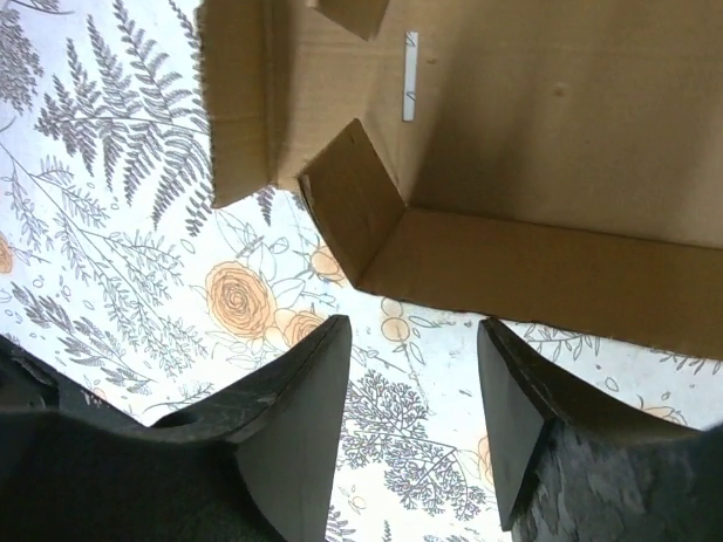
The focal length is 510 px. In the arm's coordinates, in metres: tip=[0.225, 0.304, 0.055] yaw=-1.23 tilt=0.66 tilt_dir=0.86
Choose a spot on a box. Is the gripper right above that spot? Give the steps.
Box: at (633, 187)
Going straight down, the gripper lands at: (463, 276)
Gap right in the picture: about 0.057 m
Gap up in the picture: about 0.037 m
Picture right, in the arm's axes = (cos(yaw), sin(yaw)) = (cos(-1.23), sin(-1.23)) = (0.334, -0.942)
Picture up, in the arm's axes = (-sin(yaw), cos(yaw)) = (0.942, 0.334)
Move = gap right * picture right + gap up * picture up = 0.057 * (0.334, -0.942) + 0.037 * (0.942, 0.334) = (0.054, -0.041) m
New position = tip + move = (0.225, 0.304) + (0.054, -0.041) = (0.279, 0.263) m
Length of the move = sqrt(0.054^2 + (-0.041)^2) = 0.068 m
Lined up (within 0.02 m)? 0.068 >= 0.02, so no
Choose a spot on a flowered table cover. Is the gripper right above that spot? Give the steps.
Flowered table cover: at (154, 290)
Going straight down, the gripper lands at: (463, 276)
Gap right in the picture: about -0.163 m
Gap up in the picture: about -0.026 m
Picture right, in the arm's axes = (cos(yaw), sin(yaw)) = (cos(-1.23), sin(-1.23)) = (0.334, -0.942)
Picture up, in the arm's axes = (-sin(yaw), cos(yaw)) = (0.942, 0.334)
Move = gap right * picture right + gap up * picture up = -0.163 * (0.334, -0.942) + (-0.026) * (0.942, 0.334) = (-0.079, 0.145) m
New position = tip + move = (0.225, 0.304) + (-0.079, 0.145) = (0.146, 0.449) m
Length of the move = sqrt((-0.079)^2 + 0.145^2) = 0.165 m
Lined up (within 0.02 m)? 0.165 >= 0.02, so no
